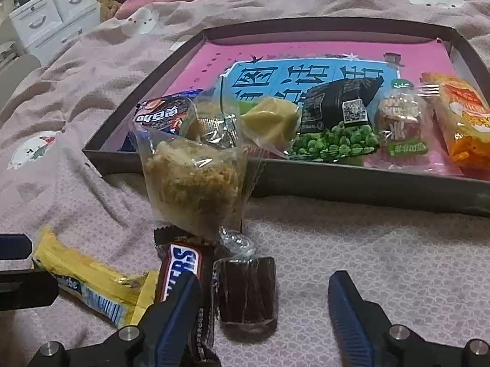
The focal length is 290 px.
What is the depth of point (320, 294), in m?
0.123
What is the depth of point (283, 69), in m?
0.246
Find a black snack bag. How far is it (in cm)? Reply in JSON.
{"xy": [332, 103], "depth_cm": 14.1}
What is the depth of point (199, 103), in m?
0.151
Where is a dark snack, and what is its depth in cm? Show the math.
Location: (244, 284)
Edges: (216, 295), (276, 292)
Size in pixels = sqrt((276 - 216)**2 + (295 - 292)**2) = 60 px
True size ~ 2.5 cm
Distance = focal length * true size / size in pixels = 290 * 2.5 / 60 = 12.1 cm
